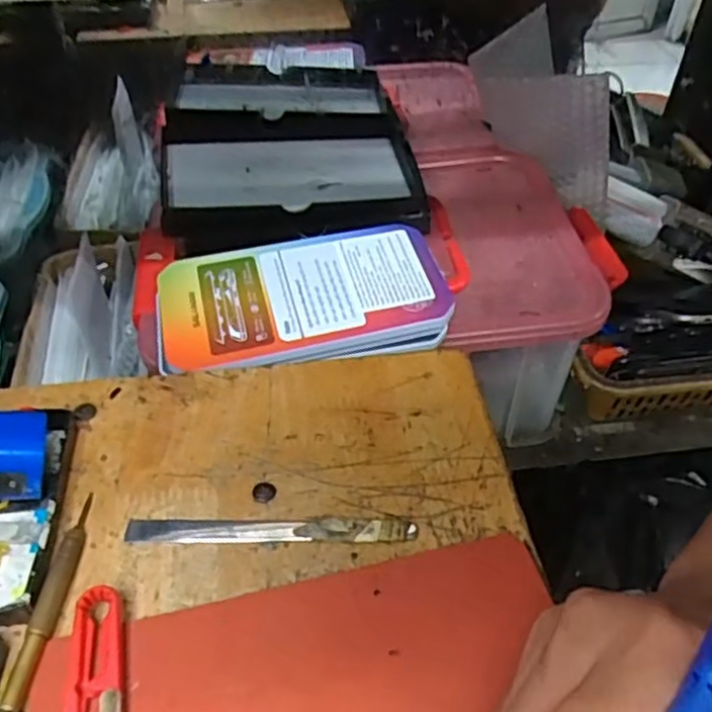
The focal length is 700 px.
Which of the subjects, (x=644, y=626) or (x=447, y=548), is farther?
(x=447, y=548)

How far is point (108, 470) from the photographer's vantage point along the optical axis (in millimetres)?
335

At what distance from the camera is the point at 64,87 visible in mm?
658

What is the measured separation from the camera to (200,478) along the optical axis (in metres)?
0.332

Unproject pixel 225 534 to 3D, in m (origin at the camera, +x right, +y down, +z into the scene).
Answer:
(-0.059, 0.080, 0.313)

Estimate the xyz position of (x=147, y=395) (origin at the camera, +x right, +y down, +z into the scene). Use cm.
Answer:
(-11.0, 2.1, 36.8)

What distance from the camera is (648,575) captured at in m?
0.867

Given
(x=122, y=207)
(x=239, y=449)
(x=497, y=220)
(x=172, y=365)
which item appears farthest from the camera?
(x=122, y=207)

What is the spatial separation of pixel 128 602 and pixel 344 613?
9.0cm

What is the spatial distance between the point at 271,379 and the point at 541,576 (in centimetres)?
16.9

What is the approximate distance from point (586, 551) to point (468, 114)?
1.762ft

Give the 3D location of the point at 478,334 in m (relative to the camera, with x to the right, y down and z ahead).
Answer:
(0.078, -0.014, 0.445)

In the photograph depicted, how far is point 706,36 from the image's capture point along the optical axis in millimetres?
514

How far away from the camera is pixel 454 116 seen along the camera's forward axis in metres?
0.605

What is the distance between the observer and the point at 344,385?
37.3 centimetres

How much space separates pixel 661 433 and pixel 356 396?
1.108ft

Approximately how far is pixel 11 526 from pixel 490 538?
21.1 centimetres

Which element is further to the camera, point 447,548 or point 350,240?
point 350,240

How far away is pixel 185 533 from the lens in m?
0.312

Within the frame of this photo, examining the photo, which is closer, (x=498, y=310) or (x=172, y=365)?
(x=172, y=365)

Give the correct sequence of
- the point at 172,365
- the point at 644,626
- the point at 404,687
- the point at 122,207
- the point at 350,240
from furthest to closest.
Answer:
1. the point at 122,207
2. the point at 350,240
3. the point at 172,365
4. the point at 404,687
5. the point at 644,626

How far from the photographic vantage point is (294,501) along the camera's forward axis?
1.066 ft

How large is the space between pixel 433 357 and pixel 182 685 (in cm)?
20.6
